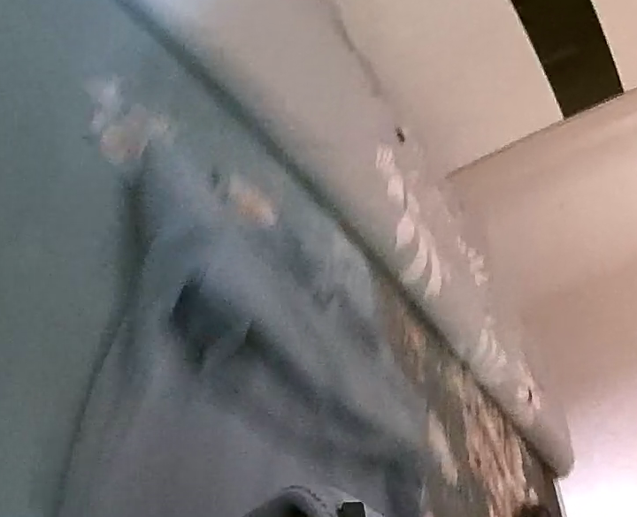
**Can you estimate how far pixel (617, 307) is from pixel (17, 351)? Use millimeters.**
~2734 mm

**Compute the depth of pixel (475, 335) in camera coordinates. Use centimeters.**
~81.0 cm

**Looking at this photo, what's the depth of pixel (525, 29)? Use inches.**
~67.7 in

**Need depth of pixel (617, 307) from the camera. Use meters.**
~2.409 m

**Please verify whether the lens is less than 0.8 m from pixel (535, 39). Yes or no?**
no

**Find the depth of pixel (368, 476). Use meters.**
~0.375 m

